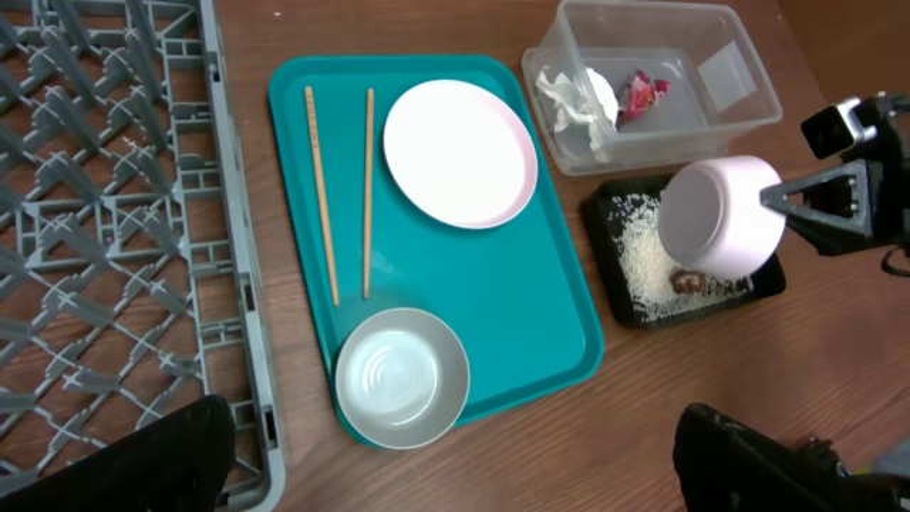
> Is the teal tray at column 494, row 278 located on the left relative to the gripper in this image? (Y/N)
N
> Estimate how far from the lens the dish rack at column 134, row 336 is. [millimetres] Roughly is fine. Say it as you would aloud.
Three hundred fifty-seven millimetres
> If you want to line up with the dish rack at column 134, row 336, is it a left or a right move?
Left
